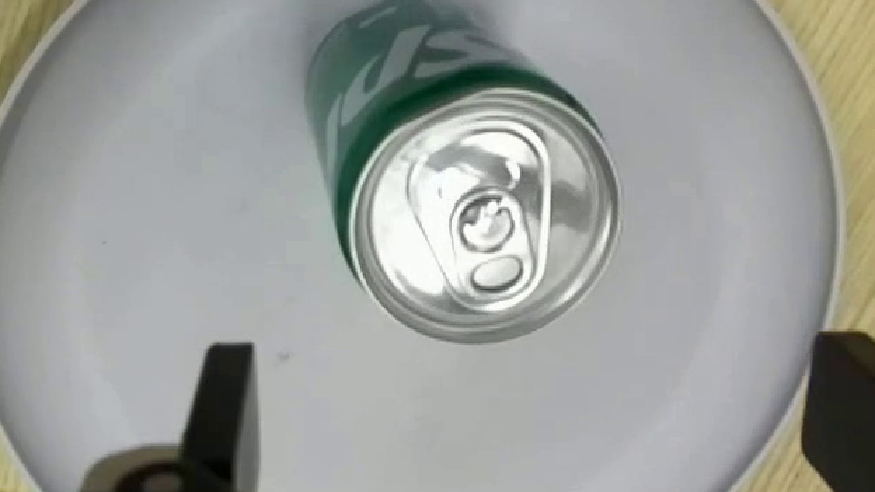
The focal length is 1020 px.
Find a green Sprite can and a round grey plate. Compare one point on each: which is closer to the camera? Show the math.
Green Sprite can: at (471, 178), depth ~ 19.6 cm
Round grey plate: at (527, 459), depth ~ 35.1 cm
Depths: 19.6 < 35.1
Closer to the camera: green Sprite can
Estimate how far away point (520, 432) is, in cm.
34.7
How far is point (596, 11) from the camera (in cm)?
28.6
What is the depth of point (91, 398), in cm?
32.6
